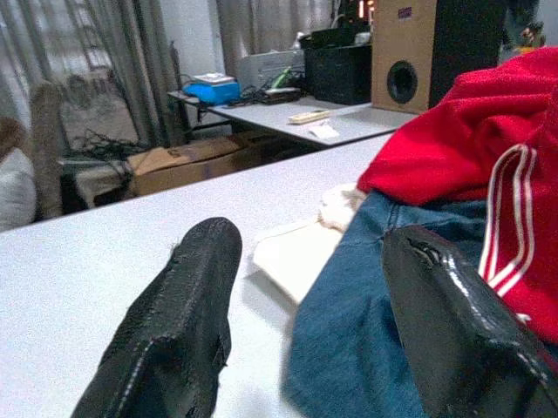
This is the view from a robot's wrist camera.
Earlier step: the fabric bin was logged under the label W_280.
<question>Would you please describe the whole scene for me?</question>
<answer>A white table in the foreground holds a pile of fabric, including a red piece with white stripes and a dark blue piece, with something white beside them. Two dark gripper fingers reach in from the bottom of the view. Behind them are another table with assorted items and a speaker, some cardboard boxes, and grey curtains.</answer>
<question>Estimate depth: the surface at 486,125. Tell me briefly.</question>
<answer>The depth is 27.2 cm.</answer>
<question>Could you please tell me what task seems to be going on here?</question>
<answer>The gripper seems to be handling or sorting clothes and fabric on a white table.</answer>
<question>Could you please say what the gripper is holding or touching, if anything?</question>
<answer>The gripper's fingers are open with nothing held between them, though the right one is over or against the dark blue fabric.</answer>
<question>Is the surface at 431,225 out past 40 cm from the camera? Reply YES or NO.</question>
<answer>NO</answer>
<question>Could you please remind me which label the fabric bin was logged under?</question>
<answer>W_280</answer>
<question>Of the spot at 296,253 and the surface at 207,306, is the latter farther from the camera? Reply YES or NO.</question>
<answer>NO</answer>
